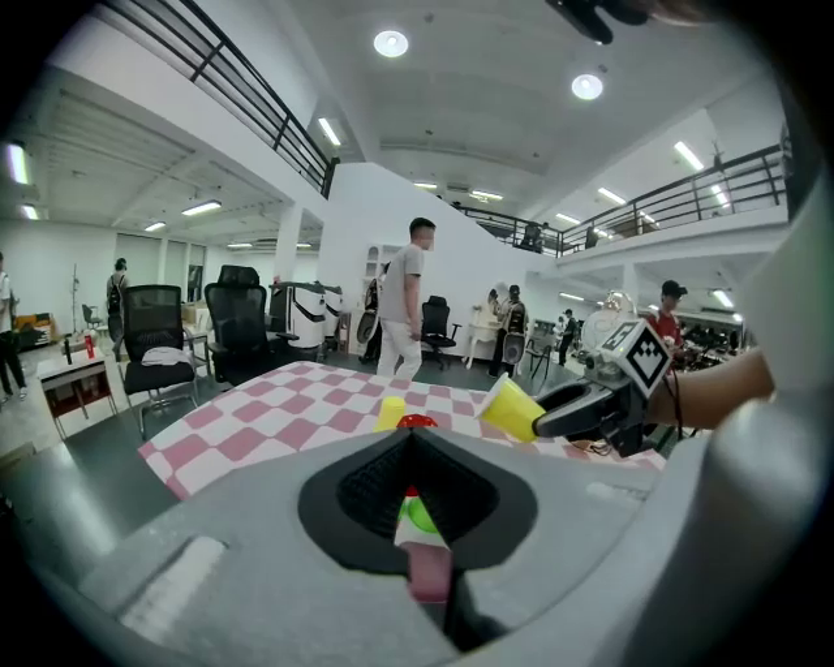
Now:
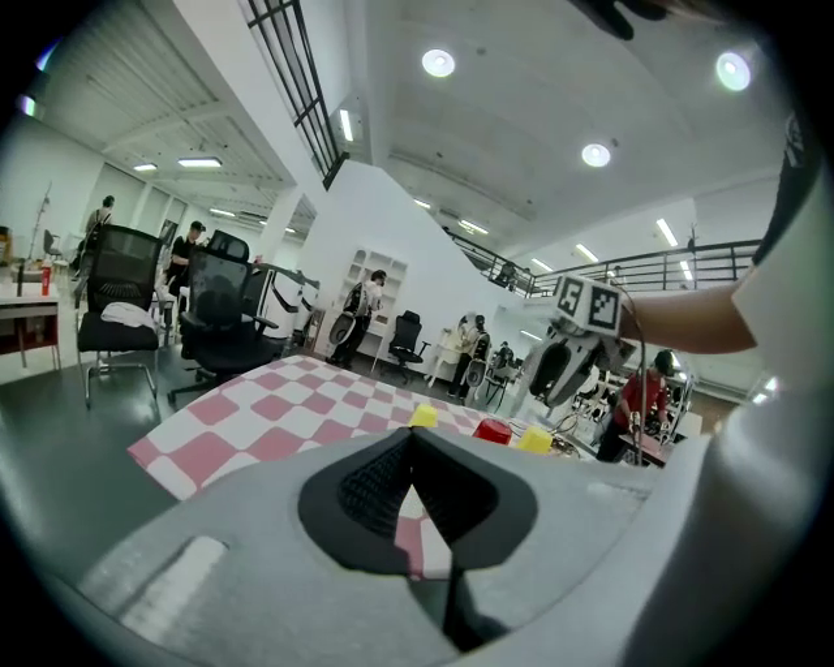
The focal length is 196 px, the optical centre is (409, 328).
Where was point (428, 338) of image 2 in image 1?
[458, 319]
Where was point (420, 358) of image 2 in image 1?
[453, 342]
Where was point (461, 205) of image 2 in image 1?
[468, 175]
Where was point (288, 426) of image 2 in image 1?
[259, 427]
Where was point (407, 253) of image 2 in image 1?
hidden
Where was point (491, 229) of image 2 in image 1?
[506, 193]
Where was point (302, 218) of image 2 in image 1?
[313, 230]
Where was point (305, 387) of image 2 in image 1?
[291, 391]
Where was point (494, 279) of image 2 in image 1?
[519, 244]
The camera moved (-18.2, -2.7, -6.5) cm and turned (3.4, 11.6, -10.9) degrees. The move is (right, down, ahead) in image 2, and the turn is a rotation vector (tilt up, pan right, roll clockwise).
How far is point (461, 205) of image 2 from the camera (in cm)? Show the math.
In image 1: (468, 175)
Lens distortion: too large to triangulate
Depth ~ 679.0 cm
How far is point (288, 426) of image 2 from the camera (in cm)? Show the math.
In image 1: (259, 427)
Lens distortion: too large to triangulate
Depth ~ 30.7 cm
